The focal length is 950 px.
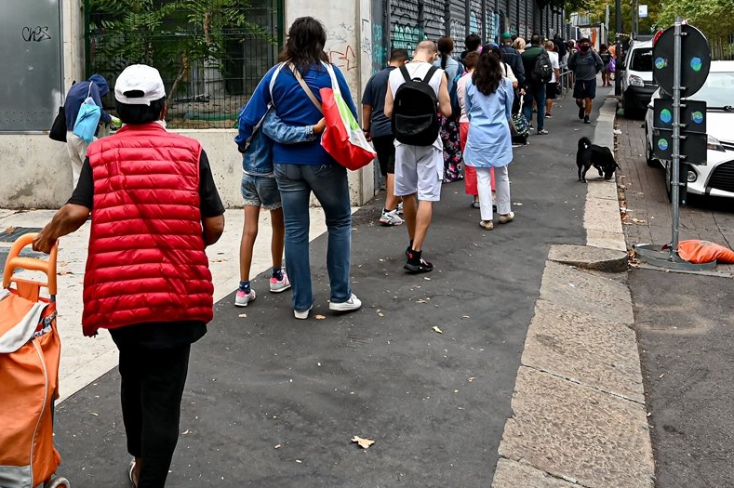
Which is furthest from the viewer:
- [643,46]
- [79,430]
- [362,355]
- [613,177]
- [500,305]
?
[643,46]

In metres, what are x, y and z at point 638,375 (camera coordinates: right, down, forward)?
(1.65, 0.79, 5.76)

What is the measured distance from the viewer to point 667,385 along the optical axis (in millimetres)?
5691

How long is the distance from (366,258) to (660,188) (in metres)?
6.16

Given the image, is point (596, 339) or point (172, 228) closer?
point (172, 228)

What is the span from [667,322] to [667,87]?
2.56m

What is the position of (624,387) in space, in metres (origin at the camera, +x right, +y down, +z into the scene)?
(1.50, 0.83, 5.52)

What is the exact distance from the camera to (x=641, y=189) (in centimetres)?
1258

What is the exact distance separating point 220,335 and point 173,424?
7.79 ft

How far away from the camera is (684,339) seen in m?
6.57

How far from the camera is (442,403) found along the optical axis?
489 cm

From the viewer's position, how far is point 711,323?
6.97m

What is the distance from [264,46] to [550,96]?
10.6 metres

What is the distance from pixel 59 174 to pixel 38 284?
8.06m

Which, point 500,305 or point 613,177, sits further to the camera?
point 613,177

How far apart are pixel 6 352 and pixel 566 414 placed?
2.84 meters

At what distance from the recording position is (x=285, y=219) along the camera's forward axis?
6113 mm

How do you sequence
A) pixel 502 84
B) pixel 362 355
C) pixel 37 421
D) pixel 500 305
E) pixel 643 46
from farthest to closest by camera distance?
pixel 643 46
pixel 502 84
pixel 500 305
pixel 362 355
pixel 37 421

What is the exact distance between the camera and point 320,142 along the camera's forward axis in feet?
19.5

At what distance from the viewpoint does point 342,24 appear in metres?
10.4

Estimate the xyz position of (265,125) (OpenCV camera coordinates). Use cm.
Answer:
(-64, -75, 604)

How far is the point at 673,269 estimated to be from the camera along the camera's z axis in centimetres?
853
